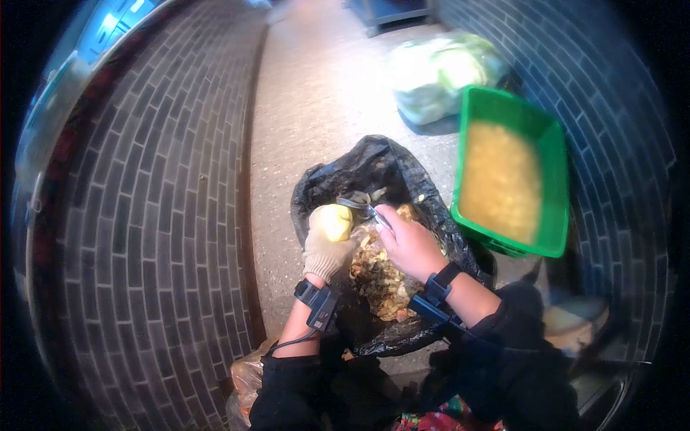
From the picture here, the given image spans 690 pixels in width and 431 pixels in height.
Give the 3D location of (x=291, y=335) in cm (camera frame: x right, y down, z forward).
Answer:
(-9.2, 18.8, 31.3)

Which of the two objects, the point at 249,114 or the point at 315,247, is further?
the point at 249,114

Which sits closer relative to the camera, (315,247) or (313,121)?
(315,247)

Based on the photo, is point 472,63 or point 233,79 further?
point 233,79

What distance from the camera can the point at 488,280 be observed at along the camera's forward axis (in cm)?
64.0

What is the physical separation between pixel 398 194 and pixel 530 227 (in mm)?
529

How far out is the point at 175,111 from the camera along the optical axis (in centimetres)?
66.0

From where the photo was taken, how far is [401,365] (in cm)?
71.3

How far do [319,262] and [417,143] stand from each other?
768 millimetres

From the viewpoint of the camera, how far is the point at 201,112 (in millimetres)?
834

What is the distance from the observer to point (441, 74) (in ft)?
2.10

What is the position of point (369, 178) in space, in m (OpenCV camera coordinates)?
(0.065, -0.118, 0.642)

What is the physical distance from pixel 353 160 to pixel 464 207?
427 millimetres

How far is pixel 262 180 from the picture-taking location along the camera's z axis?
1142 mm

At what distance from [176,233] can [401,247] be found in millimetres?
767

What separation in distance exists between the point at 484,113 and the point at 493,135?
0.307 feet

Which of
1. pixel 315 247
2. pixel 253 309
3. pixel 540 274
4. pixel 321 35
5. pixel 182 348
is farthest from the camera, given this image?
pixel 321 35

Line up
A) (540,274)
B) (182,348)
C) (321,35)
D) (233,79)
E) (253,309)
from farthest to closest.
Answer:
(321,35) > (233,79) > (253,309) > (540,274) > (182,348)

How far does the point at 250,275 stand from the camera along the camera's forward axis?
96.8 centimetres

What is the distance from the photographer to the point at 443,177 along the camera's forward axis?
0.86m

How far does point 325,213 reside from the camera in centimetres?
40.3

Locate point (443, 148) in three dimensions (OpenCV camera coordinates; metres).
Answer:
(0.417, -0.305, 0.866)

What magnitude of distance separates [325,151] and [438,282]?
90.0 cm
